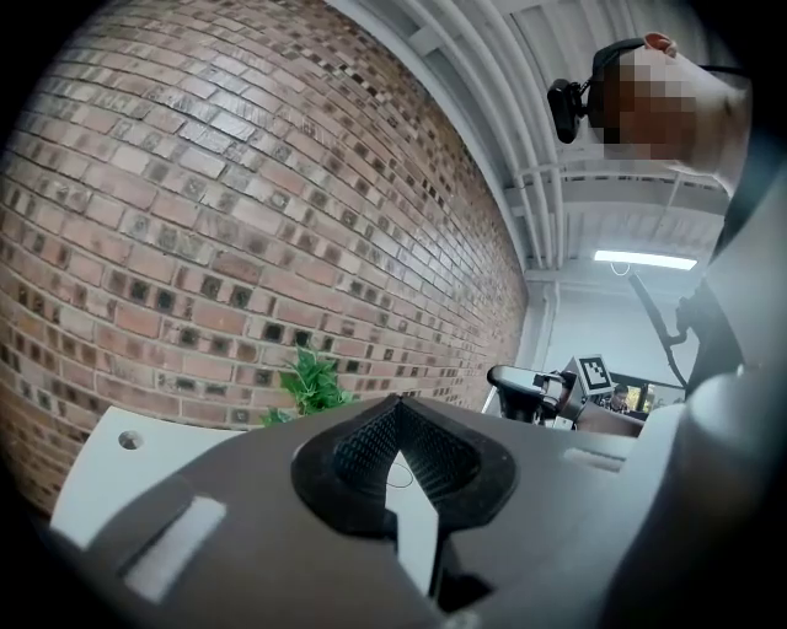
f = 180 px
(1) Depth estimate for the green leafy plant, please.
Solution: It's about 36.5 cm away.
